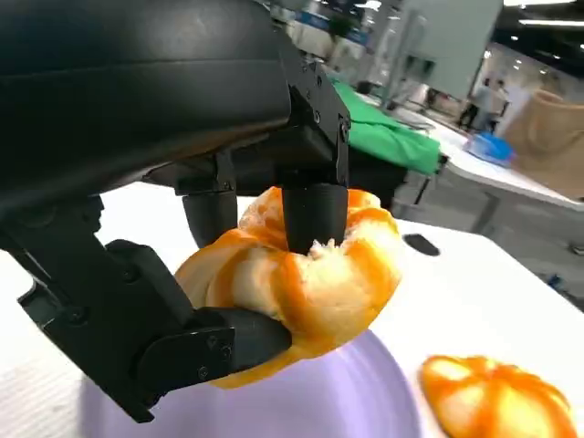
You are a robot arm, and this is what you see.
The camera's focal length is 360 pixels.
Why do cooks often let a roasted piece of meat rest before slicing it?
Resting helps the meat keep more of its juices when it is cut.

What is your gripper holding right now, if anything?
My gripper is holding a piece of bread with a golden-orange and cream surface.

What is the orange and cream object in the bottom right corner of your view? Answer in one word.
Bread

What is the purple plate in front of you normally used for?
It is normally used for serving or holding food.

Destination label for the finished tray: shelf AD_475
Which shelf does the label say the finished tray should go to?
The finished tray should go to shelf AD_475.

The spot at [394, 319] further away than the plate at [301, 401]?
Yes

